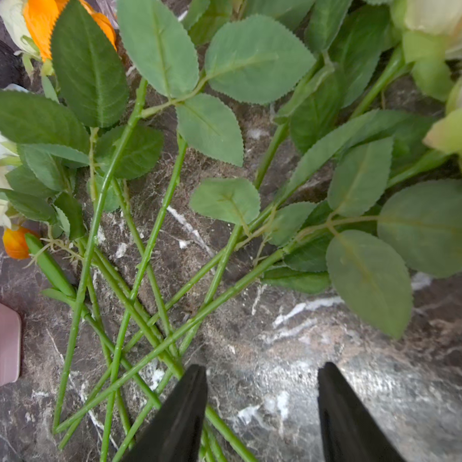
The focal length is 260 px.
lateral gap from the fingertips to the small orange tulip at column 15, row 244 (centimetres) = 28.0 left
remaining stroke from fingertips to the small orange tulip at column 15, row 244 (centimetres) = 19.4
